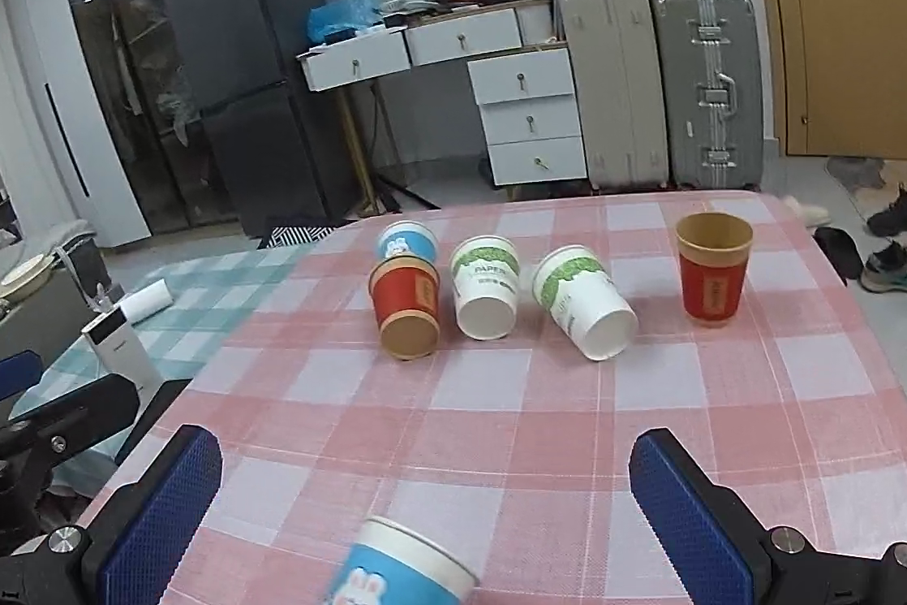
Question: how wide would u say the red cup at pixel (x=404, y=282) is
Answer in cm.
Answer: I'd put it at 6 centimetres.

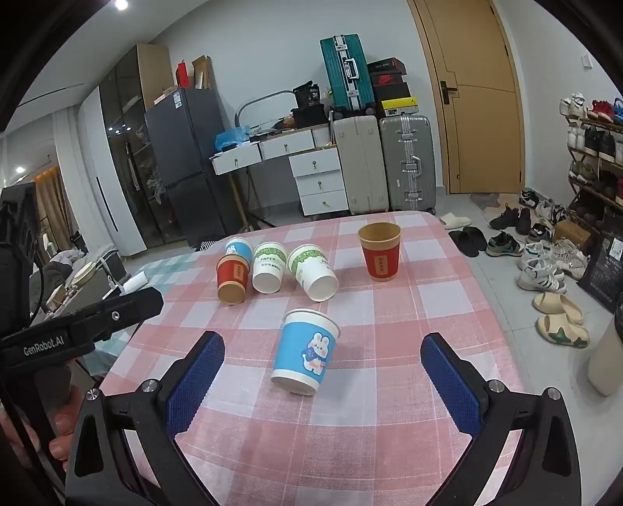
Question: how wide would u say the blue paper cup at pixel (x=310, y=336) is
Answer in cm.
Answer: I'd put it at 6 centimetres.

